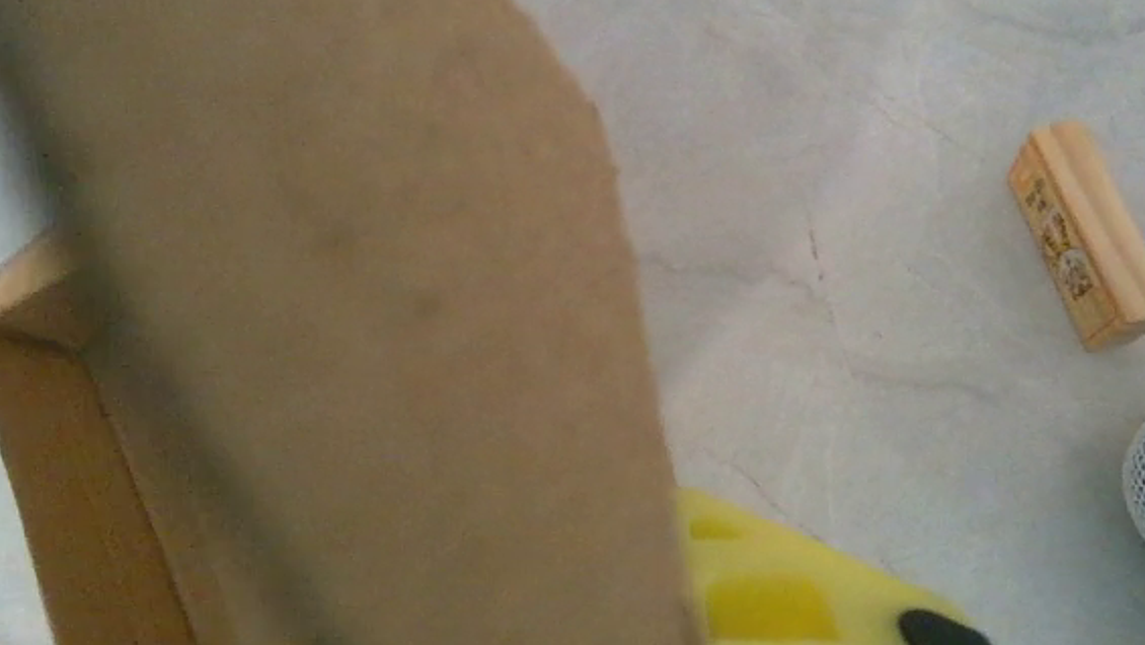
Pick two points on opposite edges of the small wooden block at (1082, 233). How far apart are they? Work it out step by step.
Actual size ≈ 2.8 cm
Edge pixels: (1042, 254), (1127, 212)
Apparent size = sqrt((1127 - 1042)^2 + (254 - 212)^2) = 95 px
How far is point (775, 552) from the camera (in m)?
0.074
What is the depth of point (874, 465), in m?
0.225
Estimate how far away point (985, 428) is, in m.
0.224
